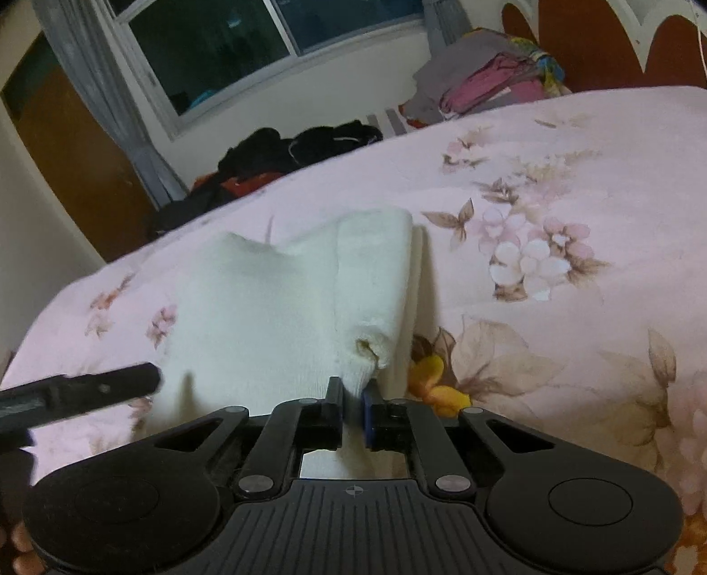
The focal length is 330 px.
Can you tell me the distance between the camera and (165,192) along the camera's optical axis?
176.2cm

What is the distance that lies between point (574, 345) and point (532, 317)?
3.4 centimetres

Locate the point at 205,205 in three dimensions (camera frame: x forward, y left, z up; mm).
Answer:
(1140, 547, 311)

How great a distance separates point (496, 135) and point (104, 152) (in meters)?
2.388

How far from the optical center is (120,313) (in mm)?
396

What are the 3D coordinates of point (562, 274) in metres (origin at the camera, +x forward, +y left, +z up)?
(0.194, -0.140, 0.010)

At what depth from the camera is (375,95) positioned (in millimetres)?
1629

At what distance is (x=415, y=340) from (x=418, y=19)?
6.223ft

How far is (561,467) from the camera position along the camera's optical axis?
2.14 inches

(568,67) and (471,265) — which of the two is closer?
(471,265)

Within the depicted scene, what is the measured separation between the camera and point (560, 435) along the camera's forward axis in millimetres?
128

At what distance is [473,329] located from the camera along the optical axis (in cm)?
19.6

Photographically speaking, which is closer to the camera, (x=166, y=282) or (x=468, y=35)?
(x=166, y=282)

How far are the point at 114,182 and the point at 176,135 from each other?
0.612 meters

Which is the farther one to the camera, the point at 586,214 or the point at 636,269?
the point at 586,214

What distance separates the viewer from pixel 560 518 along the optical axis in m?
0.041

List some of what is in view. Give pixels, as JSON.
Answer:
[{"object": "white knit garment", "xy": [283, 309]}]

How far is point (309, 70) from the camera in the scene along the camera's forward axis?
5.023ft
